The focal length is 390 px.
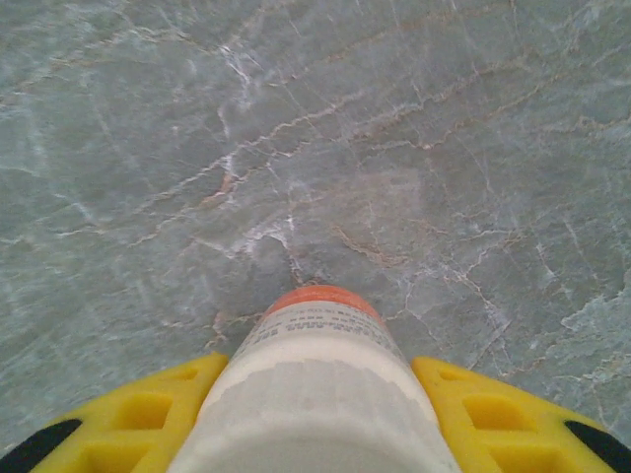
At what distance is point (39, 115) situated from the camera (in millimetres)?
140

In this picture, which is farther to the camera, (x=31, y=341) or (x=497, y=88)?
(x=497, y=88)

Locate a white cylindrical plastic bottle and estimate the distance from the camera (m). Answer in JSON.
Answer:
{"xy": [315, 394], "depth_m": 0.056}

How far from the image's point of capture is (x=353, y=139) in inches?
5.78

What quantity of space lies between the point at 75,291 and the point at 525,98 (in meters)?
0.185

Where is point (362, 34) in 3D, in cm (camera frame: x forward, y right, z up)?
(15.2, 1.7, 7.9)

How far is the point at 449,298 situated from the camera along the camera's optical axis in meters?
0.143

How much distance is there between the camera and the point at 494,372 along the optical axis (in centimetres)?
14.1

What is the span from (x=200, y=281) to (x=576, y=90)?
16.6 centimetres

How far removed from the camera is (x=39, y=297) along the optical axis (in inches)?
5.24

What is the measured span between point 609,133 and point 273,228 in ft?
0.461

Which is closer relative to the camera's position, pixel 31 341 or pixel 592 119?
pixel 31 341

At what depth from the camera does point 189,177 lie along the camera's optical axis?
0.141 metres

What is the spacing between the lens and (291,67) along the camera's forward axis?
14.8 cm

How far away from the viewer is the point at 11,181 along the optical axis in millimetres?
137

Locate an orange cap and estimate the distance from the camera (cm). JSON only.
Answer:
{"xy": [320, 299], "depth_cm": 9.7}

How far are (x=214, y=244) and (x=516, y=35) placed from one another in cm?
14.7

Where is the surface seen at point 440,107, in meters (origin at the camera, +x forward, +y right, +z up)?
(0.151, 0.047, 0.049)
